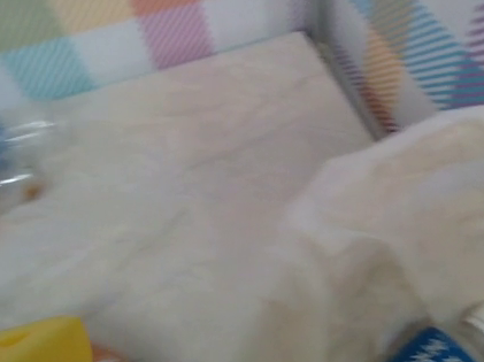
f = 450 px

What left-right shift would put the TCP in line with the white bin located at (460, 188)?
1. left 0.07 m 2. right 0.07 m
2. right 0.07 m
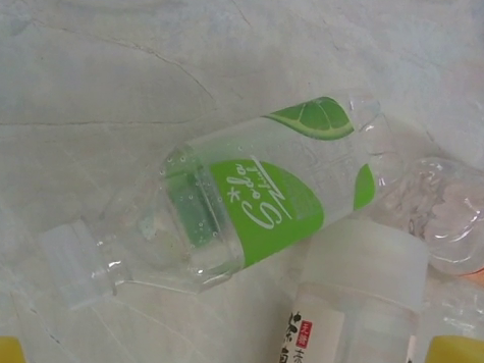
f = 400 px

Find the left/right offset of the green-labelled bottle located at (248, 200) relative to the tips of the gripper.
right 0.01 m
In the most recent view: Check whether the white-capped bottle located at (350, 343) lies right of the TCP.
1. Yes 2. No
1. Yes
